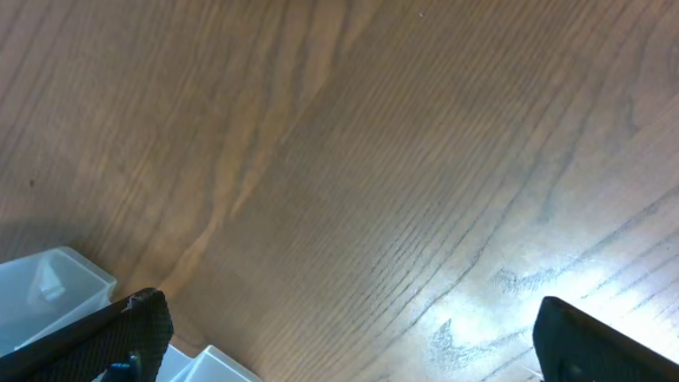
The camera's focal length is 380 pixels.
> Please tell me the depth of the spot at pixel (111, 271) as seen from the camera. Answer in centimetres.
Close to 35.1 cm.
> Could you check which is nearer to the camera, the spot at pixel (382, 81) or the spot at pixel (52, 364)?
the spot at pixel (52, 364)
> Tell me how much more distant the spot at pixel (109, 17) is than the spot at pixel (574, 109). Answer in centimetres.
It's 5.4 cm deeper.
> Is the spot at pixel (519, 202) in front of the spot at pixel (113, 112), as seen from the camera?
Yes
